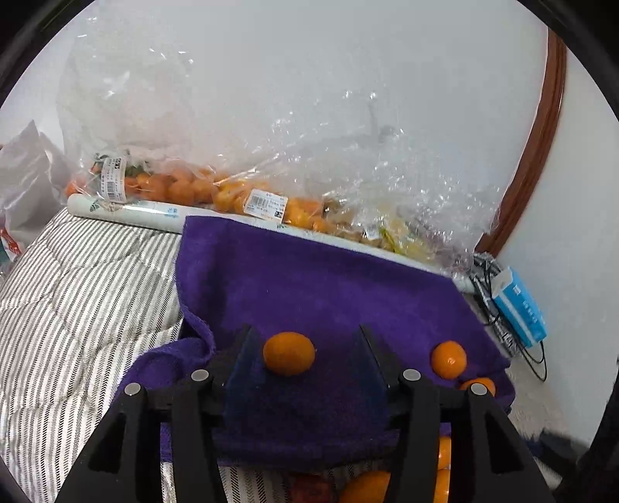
### How much extra depth does the spot at (x=468, y=159) have over the spot at (x=485, y=397) (meters)?
about 0.351 metres

### What's the camera's distance to the spot at (x=218, y=177) (meters)?
about 0.318 metres

### Is the spot at (x=312, y=372) at a shallower depth than the spot at (x=399, y=235)? (Y/N)
Y

### Does the spot at (x=388, y=150) lie beyond 0.25 metres of the camera? (Y/N)
Y

